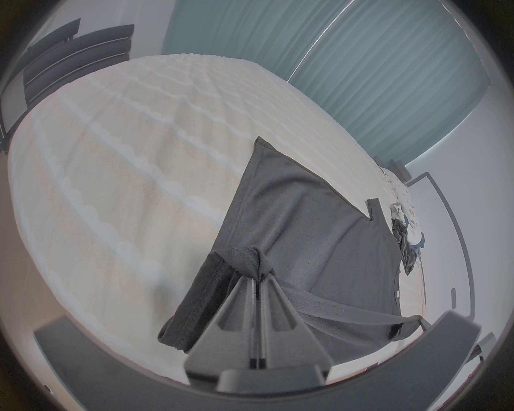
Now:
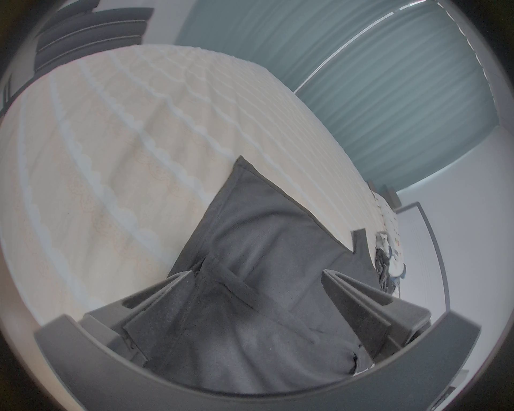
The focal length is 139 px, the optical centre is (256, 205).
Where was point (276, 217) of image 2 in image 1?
[298, 183]
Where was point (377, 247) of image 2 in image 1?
[393, 218]
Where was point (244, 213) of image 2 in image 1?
[271, 179]
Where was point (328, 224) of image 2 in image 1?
[342, 192]
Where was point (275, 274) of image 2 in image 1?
[306, 228]
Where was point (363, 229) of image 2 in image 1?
[376, 199]
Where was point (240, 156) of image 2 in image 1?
[258, 137]
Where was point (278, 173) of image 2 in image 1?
[291, 150]
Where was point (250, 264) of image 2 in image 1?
[285, 219]
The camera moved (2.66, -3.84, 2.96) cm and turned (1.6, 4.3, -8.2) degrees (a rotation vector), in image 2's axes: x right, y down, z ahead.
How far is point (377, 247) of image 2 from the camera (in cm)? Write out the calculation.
Match in image 1: (393, 218)
Lens distortion: too large to triangulate
Depth by eye ≈ 55.3 cm
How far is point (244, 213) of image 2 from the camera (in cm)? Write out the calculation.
Match in image 1: (271, 179)
Lens distortion: small
With the camera's turn undone = (271, 179) rotated by (-1.6, -4.3, 8.2) degrees = (264, 185)
Shift in y = 185 - 213 = -28 px
Pixels from centre = 185 - 205 = -20 px
Depth = (focal length · move down - pixels from centre · move ahead) / shift = (139 · (-3.84) - (-20) · 2.96) / (-28) = (-533.76 - (-59.2)) / (-28) = -474.56 / (-28) = 16.9 cm
